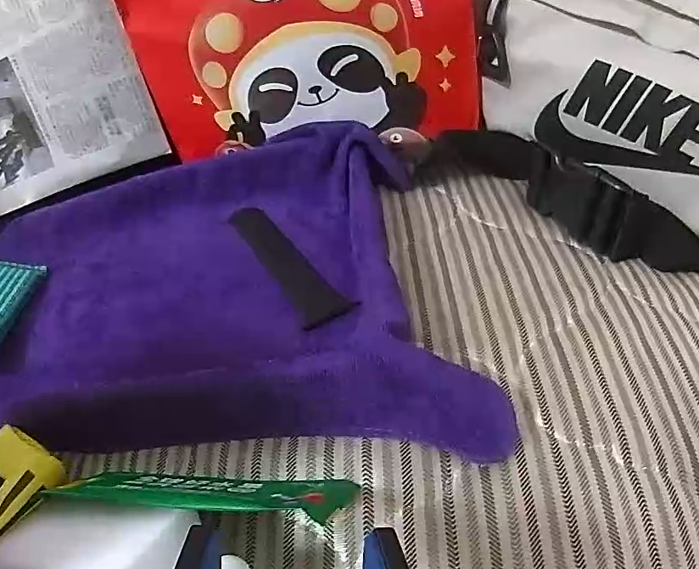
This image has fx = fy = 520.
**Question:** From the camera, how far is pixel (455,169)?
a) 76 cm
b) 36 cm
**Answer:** b

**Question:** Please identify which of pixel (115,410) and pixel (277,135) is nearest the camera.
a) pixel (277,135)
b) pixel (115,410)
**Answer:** b

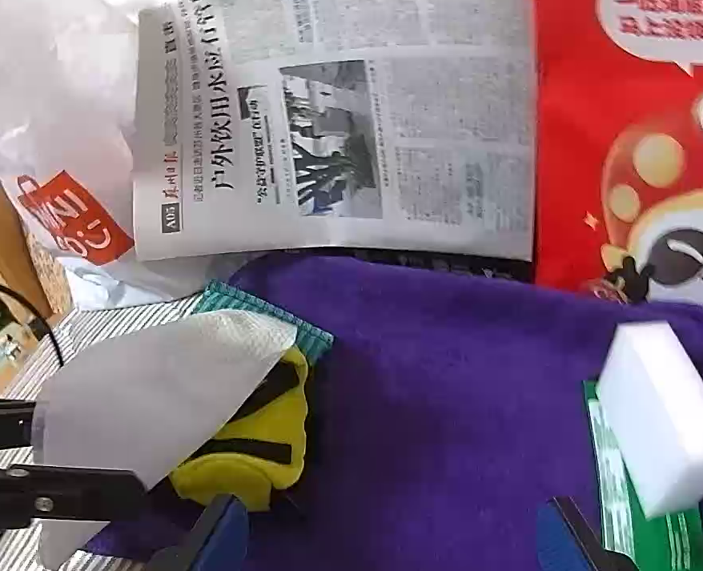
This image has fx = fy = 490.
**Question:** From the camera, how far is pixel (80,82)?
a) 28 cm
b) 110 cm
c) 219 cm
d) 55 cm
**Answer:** a

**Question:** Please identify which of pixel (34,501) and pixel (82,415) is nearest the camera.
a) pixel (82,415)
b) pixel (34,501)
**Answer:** b

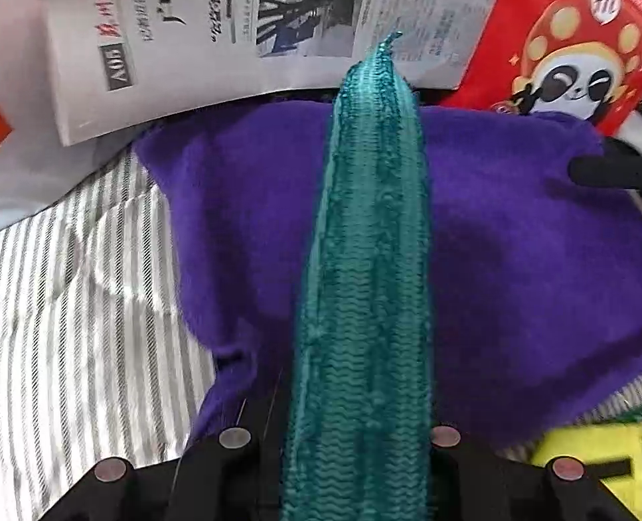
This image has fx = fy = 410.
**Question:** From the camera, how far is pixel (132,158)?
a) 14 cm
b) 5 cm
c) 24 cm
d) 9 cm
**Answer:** c

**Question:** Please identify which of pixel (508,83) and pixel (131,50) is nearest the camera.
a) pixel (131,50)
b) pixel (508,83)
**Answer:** a

